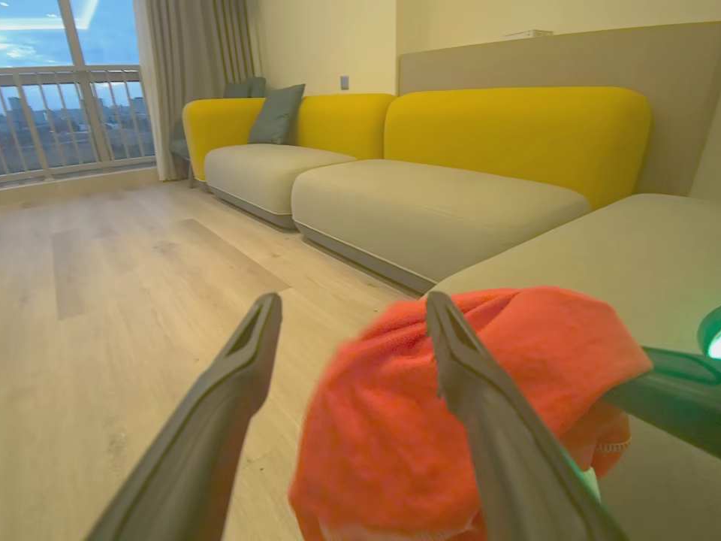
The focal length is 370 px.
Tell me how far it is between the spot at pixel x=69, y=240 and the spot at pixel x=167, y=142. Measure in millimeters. 1711 mm.
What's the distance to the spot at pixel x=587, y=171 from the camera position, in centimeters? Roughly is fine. 128 cm.
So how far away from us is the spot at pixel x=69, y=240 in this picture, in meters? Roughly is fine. 2.02 m.
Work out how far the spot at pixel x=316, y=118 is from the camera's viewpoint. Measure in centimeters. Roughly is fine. 248 cm.
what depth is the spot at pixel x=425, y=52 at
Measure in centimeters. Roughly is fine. 203 cm.
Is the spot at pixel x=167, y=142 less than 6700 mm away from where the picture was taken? Yes.
